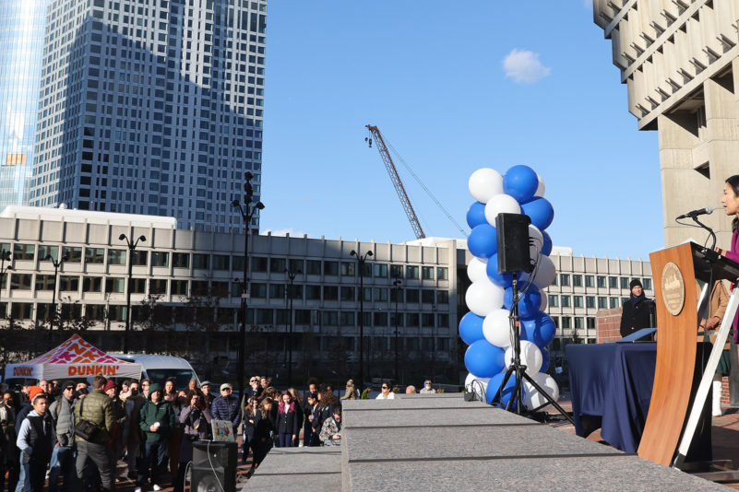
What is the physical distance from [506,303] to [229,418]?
838 centimetres

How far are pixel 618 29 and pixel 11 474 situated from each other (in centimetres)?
3436

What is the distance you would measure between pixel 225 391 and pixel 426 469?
17.7 m

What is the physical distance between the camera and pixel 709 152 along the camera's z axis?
3253 cm

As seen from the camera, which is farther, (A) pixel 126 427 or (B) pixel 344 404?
(A) pixel 126 427

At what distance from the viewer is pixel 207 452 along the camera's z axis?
485 inches

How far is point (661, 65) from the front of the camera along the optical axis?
38.1m

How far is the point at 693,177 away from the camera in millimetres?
37686

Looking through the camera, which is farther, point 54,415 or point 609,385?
point 54,415

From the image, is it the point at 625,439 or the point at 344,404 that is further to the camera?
the point at 344,404

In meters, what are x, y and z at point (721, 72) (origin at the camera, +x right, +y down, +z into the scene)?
(13.33, -6.58, 32.88)

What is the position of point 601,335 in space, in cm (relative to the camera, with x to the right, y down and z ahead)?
(720, 273, 2780)

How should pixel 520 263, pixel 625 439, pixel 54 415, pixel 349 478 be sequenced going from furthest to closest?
pixel 54 415, pixel 520 263, pixel 625 439, pixel 349 478

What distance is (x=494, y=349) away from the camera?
547 inches

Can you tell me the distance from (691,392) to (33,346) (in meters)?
83.6

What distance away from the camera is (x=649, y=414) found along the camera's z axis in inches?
239

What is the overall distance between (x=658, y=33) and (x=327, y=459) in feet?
108

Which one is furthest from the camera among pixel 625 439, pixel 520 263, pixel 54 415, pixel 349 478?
pixel 54 415

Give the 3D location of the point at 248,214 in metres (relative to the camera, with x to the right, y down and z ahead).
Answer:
(-4.72, -1.34, 36.05)

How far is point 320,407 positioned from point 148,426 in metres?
4.29

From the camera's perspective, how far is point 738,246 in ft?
19.2

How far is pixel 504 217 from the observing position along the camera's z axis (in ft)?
28.8

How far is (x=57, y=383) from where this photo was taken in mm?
20139
